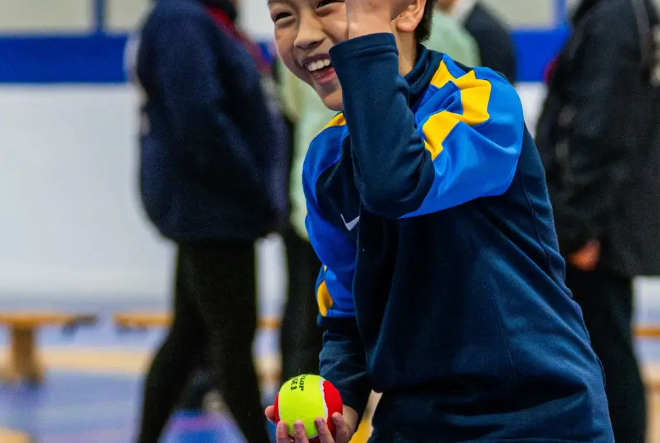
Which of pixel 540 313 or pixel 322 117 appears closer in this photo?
pixel 540 313

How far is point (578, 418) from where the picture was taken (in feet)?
9.91

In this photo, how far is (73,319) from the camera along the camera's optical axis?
12600 millimetres

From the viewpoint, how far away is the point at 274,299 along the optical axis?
63.6 ft

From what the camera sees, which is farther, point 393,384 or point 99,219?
point 99,219

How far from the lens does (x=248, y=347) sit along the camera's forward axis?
711cm

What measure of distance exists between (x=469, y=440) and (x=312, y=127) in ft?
14.0

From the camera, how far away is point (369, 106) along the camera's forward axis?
105 inches

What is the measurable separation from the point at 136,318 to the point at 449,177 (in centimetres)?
1016

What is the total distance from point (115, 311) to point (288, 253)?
32.6 feet

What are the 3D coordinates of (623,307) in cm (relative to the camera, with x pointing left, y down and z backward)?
(-79, 23, -699)

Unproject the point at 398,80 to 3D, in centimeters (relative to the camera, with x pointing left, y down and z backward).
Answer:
(-7, -15, -269)

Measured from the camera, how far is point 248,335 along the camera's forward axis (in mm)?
7116

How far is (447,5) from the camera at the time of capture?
337 inches

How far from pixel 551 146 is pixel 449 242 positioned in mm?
4166

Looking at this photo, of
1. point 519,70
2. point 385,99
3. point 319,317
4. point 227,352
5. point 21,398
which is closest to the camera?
point 385,99

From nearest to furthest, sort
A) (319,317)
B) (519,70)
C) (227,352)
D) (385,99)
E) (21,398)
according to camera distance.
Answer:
(385,99)
(319,317)
(227,352)
(21,398)
(519,70)

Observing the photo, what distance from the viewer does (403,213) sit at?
277 cm

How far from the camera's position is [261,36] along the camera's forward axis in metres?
19.4

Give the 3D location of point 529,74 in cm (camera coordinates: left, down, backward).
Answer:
(-152, -112, -1992)

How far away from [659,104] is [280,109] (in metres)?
1.50

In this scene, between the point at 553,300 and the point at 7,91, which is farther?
the point at 7,91

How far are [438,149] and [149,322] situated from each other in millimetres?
9996
